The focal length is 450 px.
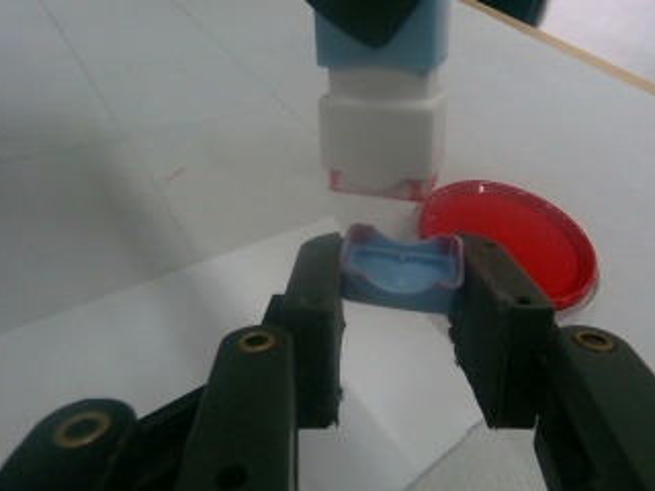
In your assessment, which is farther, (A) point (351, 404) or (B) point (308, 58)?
(B) point (308, 58)

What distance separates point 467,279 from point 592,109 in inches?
12.30

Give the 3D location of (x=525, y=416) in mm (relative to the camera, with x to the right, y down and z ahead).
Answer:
(31, 27, 68)

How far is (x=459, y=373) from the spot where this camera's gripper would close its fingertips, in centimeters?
6.2

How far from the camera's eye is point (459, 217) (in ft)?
0.63

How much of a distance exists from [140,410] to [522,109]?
29.5 centimetres

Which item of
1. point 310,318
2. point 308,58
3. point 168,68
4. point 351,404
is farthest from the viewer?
point 308,58

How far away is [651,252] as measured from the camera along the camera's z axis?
8.14 inches

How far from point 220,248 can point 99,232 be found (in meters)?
0.05

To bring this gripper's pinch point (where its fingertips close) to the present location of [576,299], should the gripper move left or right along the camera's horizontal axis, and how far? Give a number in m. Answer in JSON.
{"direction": "right", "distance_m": 0.077}

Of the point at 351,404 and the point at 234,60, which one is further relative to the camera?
the point at 234,60

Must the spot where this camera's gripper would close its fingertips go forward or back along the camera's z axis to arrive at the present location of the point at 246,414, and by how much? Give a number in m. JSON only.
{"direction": "back", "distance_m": 0.060}

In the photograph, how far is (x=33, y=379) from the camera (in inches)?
5.45

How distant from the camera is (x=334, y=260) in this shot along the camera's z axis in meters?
0.08

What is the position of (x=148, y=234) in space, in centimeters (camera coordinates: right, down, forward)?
(-7.2, -0.5, 18.5)

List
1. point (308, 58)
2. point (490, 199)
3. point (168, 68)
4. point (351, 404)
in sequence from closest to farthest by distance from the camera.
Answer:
point (351, 404)
point (490, 199)
point (168, 68)
point (308, 58)

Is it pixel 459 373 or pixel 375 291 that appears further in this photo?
pixel 459 373

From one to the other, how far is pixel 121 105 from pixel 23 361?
0.519ft

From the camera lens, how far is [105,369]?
0.14 metres

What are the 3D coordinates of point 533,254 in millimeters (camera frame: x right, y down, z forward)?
(85, 4, 179)

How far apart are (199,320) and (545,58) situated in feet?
1.25

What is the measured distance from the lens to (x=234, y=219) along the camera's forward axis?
7.71 inches

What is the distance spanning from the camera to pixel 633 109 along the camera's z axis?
1.068 feet

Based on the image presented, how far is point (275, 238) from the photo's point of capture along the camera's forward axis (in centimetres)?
19.0

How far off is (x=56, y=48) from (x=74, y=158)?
0.12m

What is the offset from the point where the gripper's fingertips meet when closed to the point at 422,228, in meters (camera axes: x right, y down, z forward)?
(0.023, -0.014, 0.071)

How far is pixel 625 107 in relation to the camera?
326 millimetres
